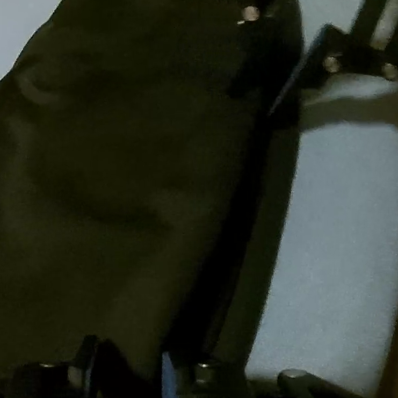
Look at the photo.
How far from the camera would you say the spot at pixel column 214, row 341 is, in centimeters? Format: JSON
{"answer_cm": 16.1}

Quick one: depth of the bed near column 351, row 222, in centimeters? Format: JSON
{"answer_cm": 17.8}

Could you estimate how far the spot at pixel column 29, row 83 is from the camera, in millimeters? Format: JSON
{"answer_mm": 263}

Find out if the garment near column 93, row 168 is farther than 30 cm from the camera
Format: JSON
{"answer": false}

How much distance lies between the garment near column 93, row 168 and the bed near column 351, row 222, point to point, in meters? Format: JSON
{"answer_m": 0.135}

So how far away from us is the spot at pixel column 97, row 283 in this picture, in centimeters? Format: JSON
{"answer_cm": 17.6}

